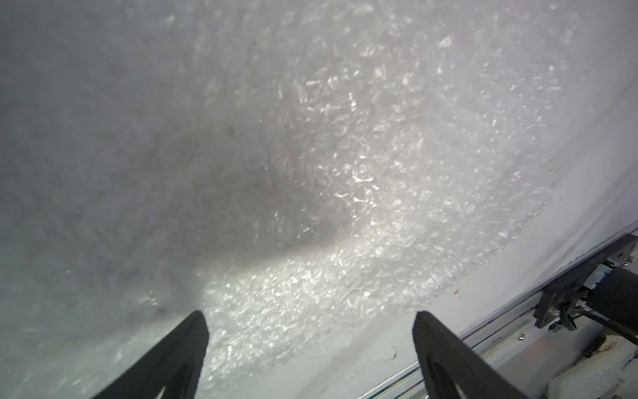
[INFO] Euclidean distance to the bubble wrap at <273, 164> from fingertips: 6.5 cm.
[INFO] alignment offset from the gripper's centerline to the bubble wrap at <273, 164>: Left 1.7 cm, then up 5.8 cm.
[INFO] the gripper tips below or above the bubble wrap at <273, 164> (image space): Below.
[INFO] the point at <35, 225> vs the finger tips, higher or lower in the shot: Higher.
